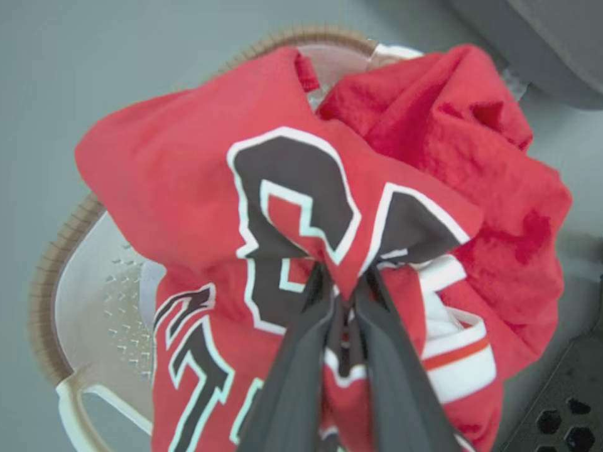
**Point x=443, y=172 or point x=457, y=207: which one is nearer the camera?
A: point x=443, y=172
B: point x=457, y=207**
B

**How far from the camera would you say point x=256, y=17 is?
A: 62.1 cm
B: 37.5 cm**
B

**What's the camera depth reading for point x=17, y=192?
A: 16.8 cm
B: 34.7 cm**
B

